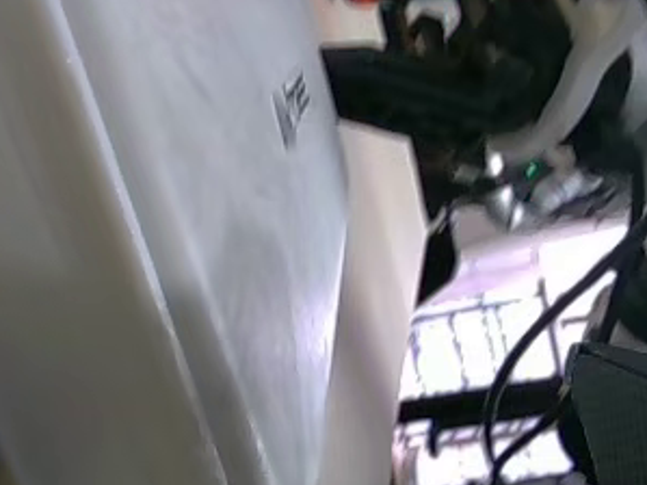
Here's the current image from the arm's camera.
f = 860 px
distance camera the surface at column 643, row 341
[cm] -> about 36.0 cm
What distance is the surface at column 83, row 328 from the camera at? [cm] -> about 7.3 cm
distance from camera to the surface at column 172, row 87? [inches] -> about 3.3 in
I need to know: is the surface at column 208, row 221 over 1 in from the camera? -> yes
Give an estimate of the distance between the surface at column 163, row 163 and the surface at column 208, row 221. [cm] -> about 0.9 cm
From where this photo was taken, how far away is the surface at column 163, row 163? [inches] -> about 2.9 in
